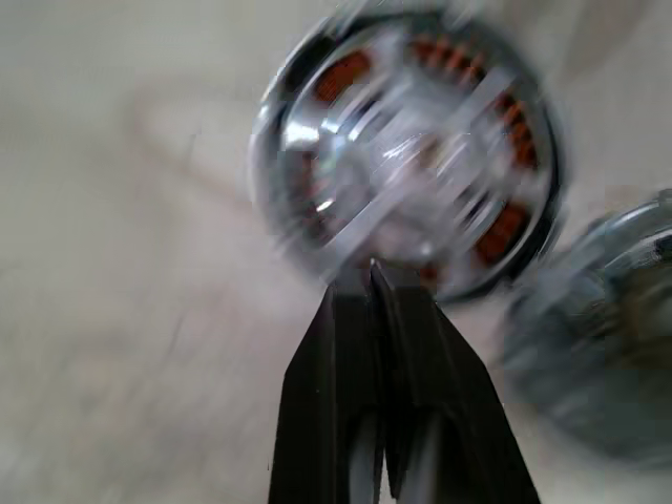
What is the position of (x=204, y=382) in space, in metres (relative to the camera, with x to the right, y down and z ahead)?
(-0.051, 0.053, 0.164)

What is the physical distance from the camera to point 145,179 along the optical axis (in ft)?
0.478

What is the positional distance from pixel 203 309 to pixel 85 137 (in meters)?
0.073

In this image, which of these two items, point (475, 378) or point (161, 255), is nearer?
point (475, 378)

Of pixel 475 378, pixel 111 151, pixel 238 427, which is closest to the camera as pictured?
pixel 475 378

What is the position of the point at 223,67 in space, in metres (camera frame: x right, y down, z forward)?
(-0.038, -0.064, 0.142)

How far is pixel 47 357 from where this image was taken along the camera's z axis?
5.80 inches

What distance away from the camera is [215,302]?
15.9cm

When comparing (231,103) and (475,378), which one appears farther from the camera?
(231,103)

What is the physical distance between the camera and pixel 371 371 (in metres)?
0.063

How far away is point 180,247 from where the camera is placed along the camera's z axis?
5.99 inches

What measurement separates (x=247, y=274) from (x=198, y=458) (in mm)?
81

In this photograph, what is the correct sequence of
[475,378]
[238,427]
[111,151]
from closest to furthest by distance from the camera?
[475,378]
[111,151]
[238,427]

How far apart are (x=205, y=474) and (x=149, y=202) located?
0.114 m

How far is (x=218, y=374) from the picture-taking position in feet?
0.540

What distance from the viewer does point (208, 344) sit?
0.162m

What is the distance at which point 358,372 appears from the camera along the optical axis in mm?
63

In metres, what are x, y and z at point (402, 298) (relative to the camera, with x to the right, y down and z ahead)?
(0.013, 0.009, 0.075)

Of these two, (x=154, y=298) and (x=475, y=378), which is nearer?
(x=475, y=378)

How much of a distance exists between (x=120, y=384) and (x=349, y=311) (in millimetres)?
124

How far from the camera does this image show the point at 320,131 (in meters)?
0.130

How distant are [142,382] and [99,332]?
0.084 feet

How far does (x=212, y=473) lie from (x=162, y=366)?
5.3 centimetres
